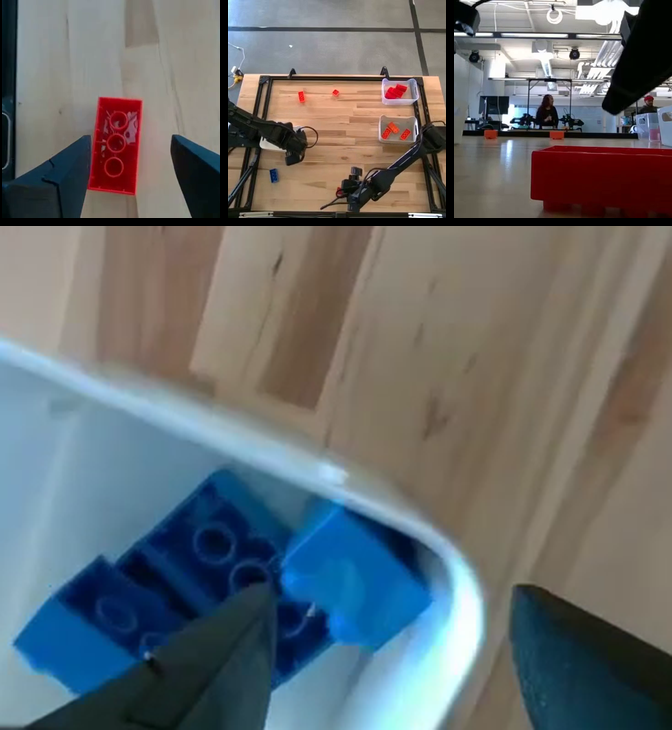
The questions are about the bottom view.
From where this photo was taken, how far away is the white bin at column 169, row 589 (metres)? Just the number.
0.177
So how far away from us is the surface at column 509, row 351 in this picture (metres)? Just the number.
0.187
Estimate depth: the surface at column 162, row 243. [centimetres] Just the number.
18.9
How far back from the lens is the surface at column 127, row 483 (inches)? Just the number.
8.0
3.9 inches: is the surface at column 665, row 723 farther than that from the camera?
No
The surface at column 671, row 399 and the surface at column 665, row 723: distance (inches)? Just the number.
6.0
